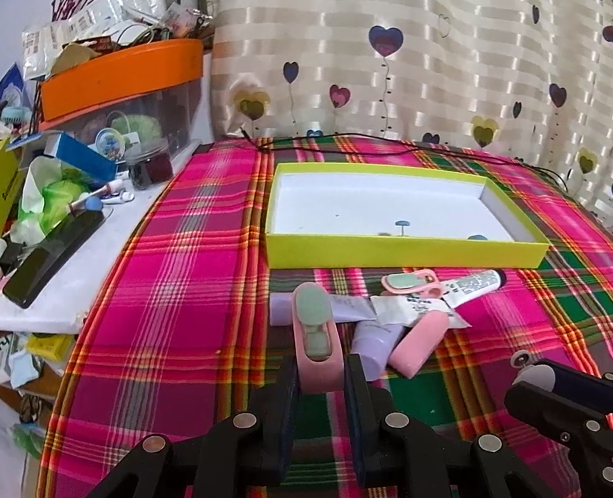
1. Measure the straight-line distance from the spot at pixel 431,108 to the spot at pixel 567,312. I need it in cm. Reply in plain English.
About 48.8 cm.
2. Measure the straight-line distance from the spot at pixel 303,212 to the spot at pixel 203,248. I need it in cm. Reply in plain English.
About 11.1 cm.
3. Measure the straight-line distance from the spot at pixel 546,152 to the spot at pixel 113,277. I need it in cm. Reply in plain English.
About 95.8 cm.
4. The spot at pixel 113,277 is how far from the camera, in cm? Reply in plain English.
Roughly 24.5 cm.
